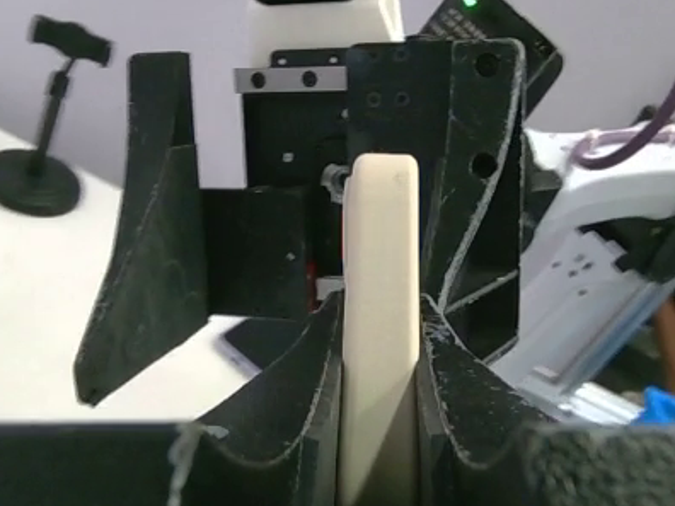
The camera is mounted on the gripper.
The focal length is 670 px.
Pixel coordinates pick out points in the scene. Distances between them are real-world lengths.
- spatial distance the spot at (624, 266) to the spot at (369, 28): 0.384 metres
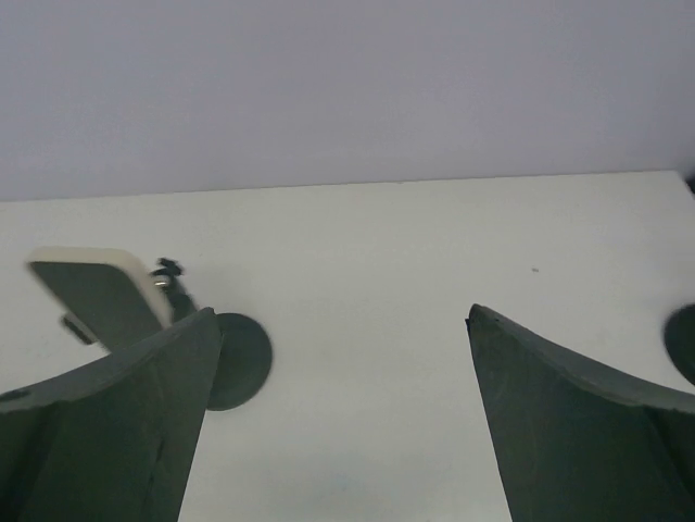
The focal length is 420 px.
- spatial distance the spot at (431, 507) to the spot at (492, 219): 0.365 metres
